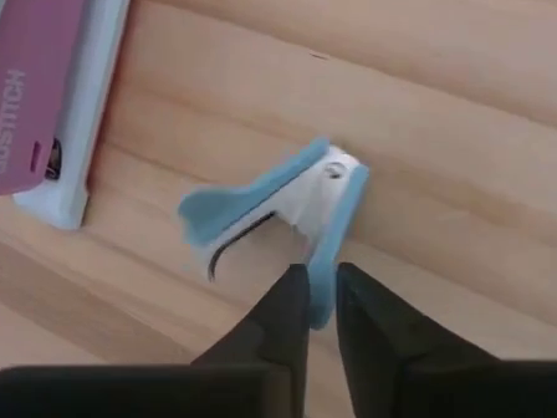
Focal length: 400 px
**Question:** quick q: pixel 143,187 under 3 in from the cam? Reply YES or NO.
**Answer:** NO

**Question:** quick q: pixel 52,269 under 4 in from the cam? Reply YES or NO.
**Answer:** NO

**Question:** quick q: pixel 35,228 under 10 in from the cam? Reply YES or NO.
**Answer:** YES

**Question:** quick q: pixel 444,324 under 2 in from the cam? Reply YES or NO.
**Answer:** NO

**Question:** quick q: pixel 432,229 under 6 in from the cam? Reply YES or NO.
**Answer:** YES

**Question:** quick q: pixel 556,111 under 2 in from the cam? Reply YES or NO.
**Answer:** NO

